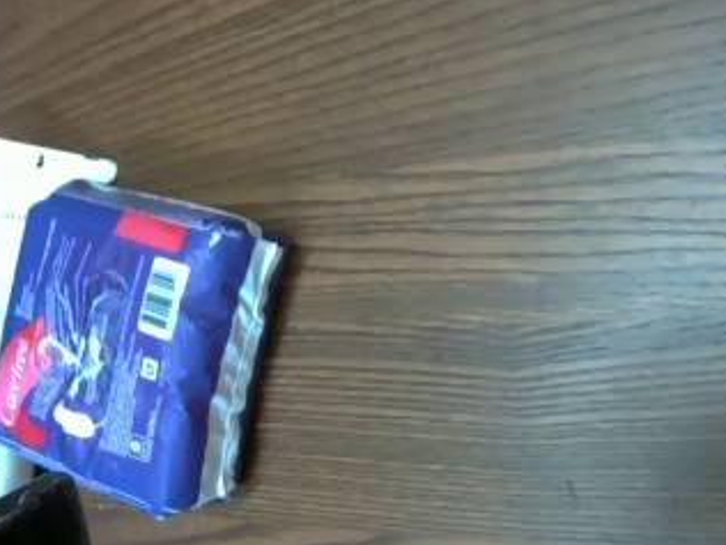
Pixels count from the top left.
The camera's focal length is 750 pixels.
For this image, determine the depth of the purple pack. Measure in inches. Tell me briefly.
Maybe 12.6 inches.

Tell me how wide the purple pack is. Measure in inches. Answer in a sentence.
I'd estimate 4.9 inches.

